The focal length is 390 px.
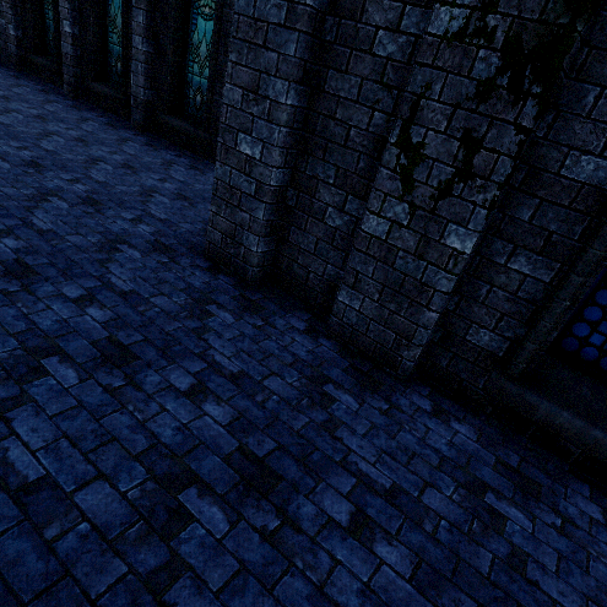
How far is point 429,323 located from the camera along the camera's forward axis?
136 inches

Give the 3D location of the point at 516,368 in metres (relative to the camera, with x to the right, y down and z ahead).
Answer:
(1.75, 0.54, 3.08)

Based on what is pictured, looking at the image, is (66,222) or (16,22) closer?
(66,222)

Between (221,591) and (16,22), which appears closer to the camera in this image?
(221,591)

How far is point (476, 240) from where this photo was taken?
3111 millimetres

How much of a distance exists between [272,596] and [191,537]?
1.70ft

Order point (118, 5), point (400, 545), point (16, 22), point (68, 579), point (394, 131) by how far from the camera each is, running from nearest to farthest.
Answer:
point (68, 579) → point (400, 545) → point (394, 131) → point (118, 5) → point (16, 22)

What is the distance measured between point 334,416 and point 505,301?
1.76 m

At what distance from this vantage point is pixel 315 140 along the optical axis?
4.01 m

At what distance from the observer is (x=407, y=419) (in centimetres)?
326

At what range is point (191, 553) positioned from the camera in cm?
196

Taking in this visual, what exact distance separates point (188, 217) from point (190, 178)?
2.17m

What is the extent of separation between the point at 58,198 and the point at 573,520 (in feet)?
21.6

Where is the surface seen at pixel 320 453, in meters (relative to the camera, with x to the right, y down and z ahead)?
(0.13, 1.08, 2.73)

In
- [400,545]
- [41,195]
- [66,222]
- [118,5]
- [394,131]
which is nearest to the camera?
[400,545]

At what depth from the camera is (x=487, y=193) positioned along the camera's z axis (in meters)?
2.92

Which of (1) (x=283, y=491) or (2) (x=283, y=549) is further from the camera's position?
(1) (x=283, y=491)

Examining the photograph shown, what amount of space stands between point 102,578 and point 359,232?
305cm

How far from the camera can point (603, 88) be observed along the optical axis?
2.61 meters

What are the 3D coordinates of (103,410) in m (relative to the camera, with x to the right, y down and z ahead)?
(-1.31, 0.72, 2.63)

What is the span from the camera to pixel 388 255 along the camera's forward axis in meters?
3.52

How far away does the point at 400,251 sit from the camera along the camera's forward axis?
3443 mm

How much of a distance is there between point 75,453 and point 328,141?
333cm
